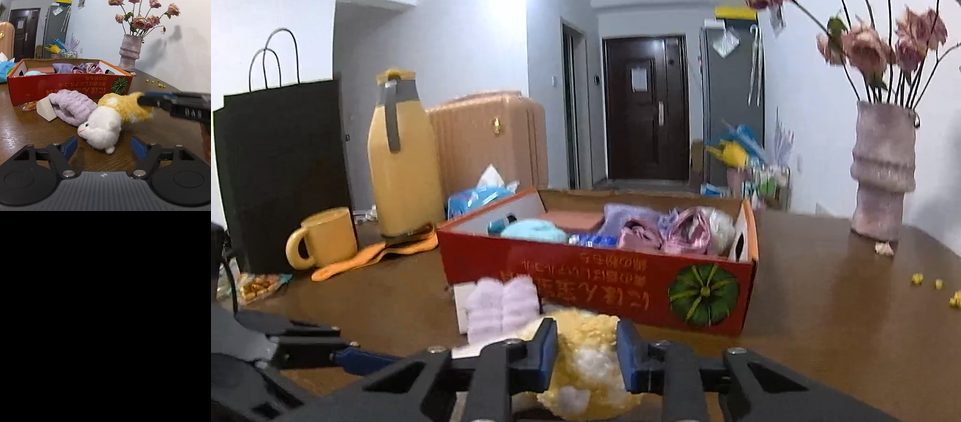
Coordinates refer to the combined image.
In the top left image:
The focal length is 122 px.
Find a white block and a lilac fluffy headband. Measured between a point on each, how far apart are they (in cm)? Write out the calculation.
White block: at (45, 109), depth: about 19.7 cm
Lilac fluffy headband: at (71, 106), depth: about 18.9 cm
Offset across the image: about 5.1 cm
Depth offset = 19.7 - 18.9 = 0.8 cm
Distance = sqrt(offset across the image^2 + depth offset^2) = sqrt(5.1^2 + 0.8^2) = 5.2 cm
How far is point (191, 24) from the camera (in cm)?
45.4
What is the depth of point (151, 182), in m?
0.051
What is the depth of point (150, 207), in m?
0.034
